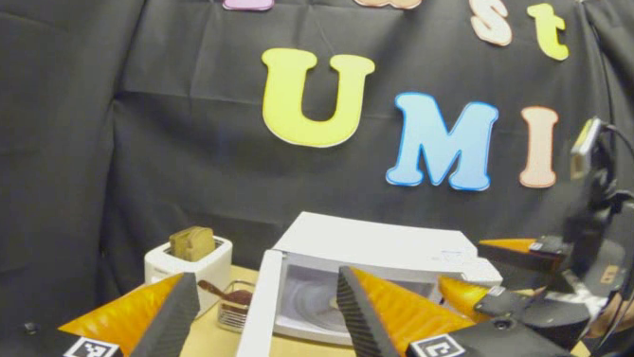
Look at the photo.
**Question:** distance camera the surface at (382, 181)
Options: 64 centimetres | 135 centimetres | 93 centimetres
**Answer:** 93 centimetres

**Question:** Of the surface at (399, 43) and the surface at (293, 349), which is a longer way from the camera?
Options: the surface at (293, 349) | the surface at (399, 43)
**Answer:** the surface at (399, 43)

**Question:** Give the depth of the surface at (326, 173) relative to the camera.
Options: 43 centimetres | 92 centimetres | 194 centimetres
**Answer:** 92 centimetres

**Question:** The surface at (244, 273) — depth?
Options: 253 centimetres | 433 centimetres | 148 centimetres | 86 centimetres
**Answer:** 86 centimetres

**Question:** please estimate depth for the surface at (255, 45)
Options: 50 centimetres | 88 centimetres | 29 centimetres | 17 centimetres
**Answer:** 88 centimetres

